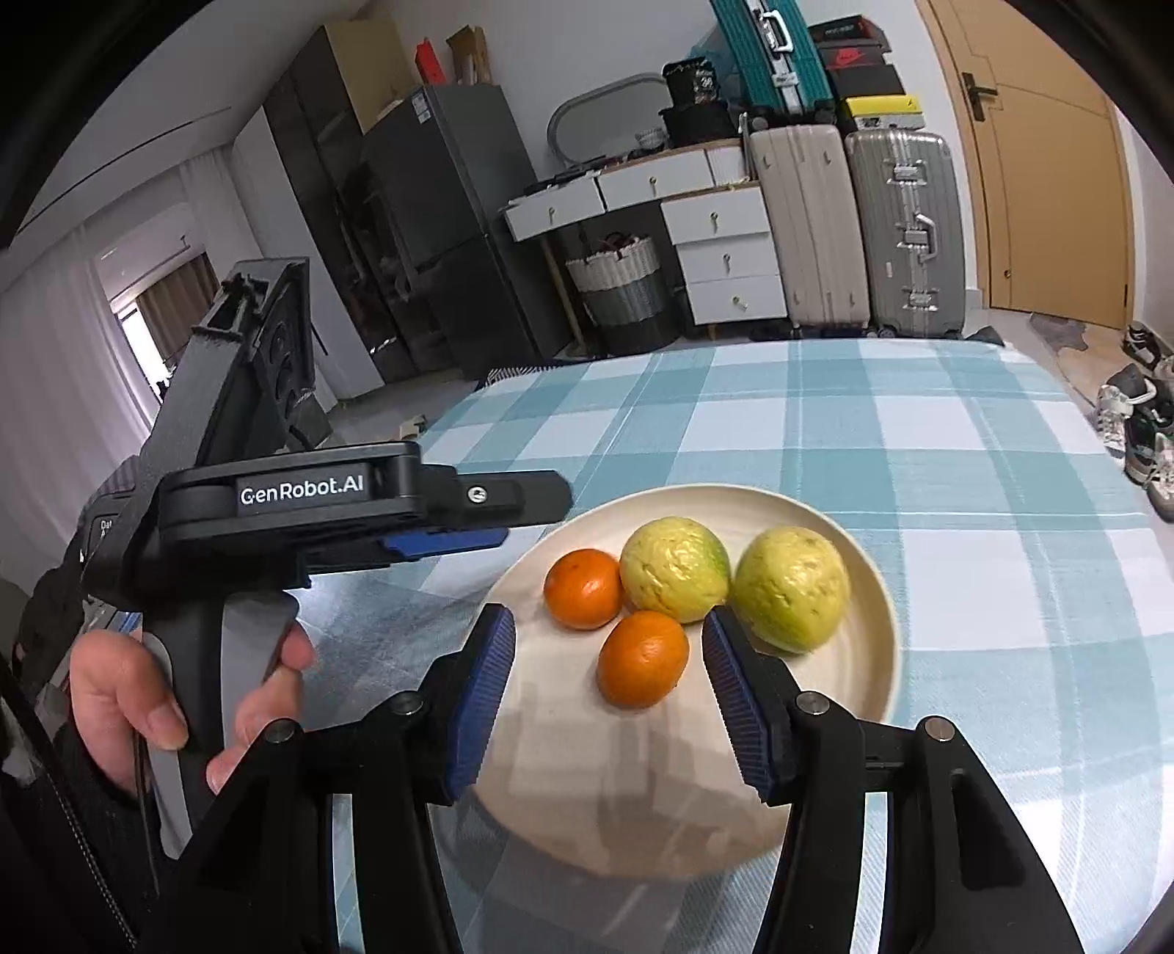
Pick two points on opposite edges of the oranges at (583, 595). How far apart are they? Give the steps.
True span ≈ 4.0 cm
Edge pixels: (575, 549), (589, 630)
Span in the image = √((589 - 575)² + (630 - 549)²) = 82 px
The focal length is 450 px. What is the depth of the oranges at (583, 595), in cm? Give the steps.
Depth = focal length · true span / span in the image = 450 · 4.0 / 82 = 22.0 cm
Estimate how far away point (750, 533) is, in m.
0.230
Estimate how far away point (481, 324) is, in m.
1.926
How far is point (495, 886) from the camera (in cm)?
13.4
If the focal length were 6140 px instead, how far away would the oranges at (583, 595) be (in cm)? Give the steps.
Depth = focal length · true span / span in the image = 6140 · 4.0 / 82 = 299.5 cm
